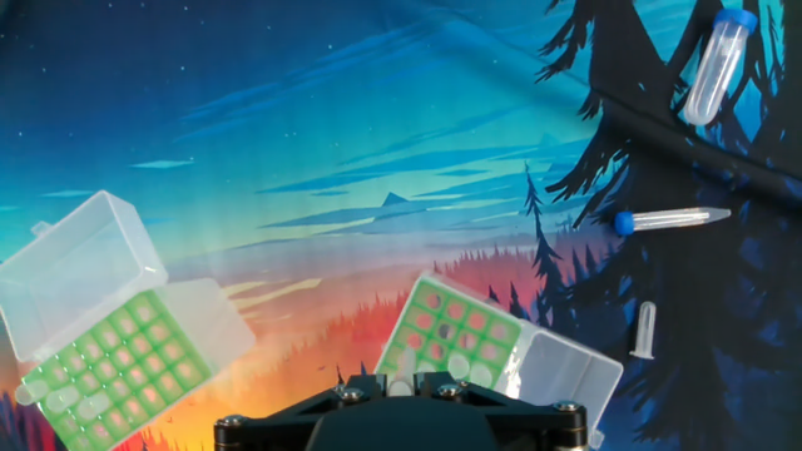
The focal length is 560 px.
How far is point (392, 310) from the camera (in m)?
0.559
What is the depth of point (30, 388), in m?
0.428
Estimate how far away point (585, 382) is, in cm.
48.3
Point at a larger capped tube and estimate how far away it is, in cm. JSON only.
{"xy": [708, 50], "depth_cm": 52.5}
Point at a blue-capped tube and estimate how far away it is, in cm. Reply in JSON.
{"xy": [671, 219], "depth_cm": 53.7}
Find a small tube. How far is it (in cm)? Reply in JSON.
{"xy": [643, 332], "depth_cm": 54.4}
